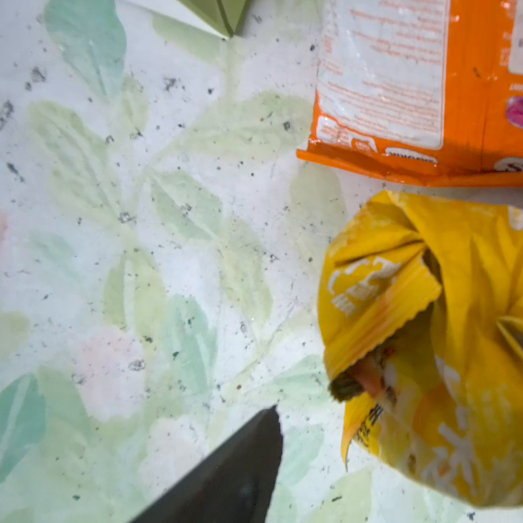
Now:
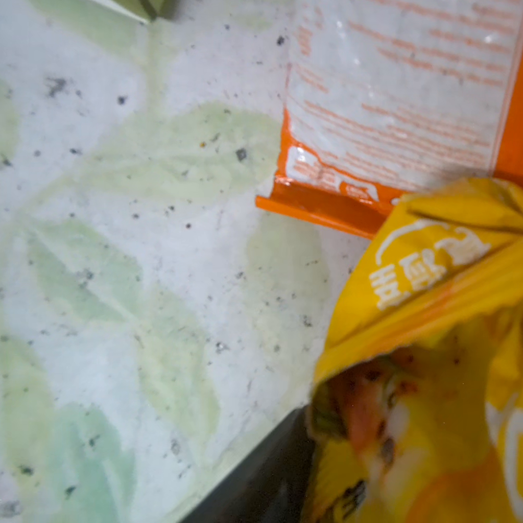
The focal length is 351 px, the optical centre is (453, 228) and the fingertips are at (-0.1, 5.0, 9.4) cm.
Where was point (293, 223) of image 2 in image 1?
[320, 171]
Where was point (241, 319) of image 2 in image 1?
[287, 239]
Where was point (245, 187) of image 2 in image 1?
[289, 148]
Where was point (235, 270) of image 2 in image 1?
[282, 205]
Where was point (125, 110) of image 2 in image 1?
[212, 97]
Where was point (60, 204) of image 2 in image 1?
[171, 160]
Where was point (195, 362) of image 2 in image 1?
[256, 268]
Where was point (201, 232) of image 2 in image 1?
[260, 179]
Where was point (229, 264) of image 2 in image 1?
[278, 201]
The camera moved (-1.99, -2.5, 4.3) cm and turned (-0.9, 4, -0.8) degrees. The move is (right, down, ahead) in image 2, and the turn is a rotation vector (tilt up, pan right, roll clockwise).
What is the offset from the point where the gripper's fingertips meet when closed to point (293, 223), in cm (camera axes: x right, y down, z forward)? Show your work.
Match in image 1: (320, 171)
Lens distortion: small, but non-square pixels can throw off triangulation
Depth by eye ≈ 10.6 cm
Right of the camera = (x - centre x) * depth / focal length = (293 - 453) * 10.6 / 351 = -4.8 cm
Down from the camera = (y - centre y) * depth / focal length = (223 - 228) * 10.6 / 351 = -0.2 cm
From the fingertips = (right, down, depth) - fingertips = (-4.8, -0.2, 10.6) - (-0.1, 5.0, 9.4) = (-4.7, -5.2, 1.2) cm
Would closing now pinch that exact spot? no
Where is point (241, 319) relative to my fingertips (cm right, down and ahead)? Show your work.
Match in image 1: (287, 239)
Lens distortion: small
Without the rotation = (287, 239) rotated by (0.9, -4, 0.8) degrees = (256, 231)
Disparity in y = 231 - 319 = -88 px
Pixels from centre = 231 - 228 = 3 px
Depth = (focal length * move down - pixels from centre * move ahead) / disparity = (351 * (-2.5) - 3 * 4.3) / (-88) = (-877.5 - 12.9) / (-88) = -890.4 / (-88) = 10.1 cm
Right of the camera ≈ -6.1 cm
Down from the camera ≈ 2.4 cm
From the fingertips = (right, down, depth) - fingertips = (-6.1, 2.4, 10.1) - (-0.1, 5.0, 9.4) = (-6.0, -2.6, 0.7) cm
Would closing now pinch that exact spot? no
